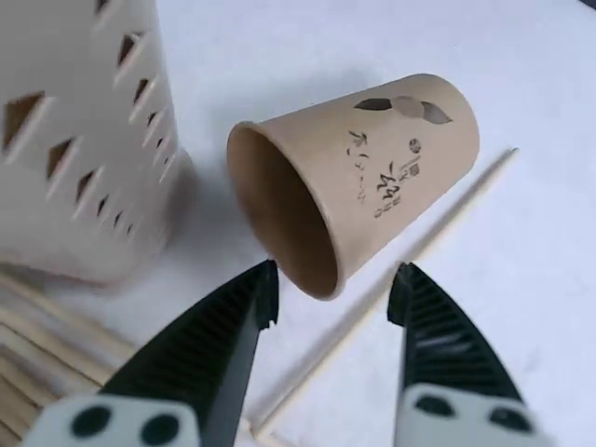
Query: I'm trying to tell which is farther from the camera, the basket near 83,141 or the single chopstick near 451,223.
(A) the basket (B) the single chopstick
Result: (B) the single chopstick
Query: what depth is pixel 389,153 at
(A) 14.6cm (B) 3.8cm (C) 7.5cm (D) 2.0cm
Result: (A) 14.6cm
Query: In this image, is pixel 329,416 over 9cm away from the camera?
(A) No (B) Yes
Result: (B) Yes
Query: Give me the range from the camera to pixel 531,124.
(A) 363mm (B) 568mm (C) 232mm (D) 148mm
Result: (C) 232mm
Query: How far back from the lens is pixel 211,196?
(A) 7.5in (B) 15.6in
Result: (A) 7.5in
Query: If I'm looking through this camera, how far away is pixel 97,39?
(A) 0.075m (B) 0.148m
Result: (A) 0.075m
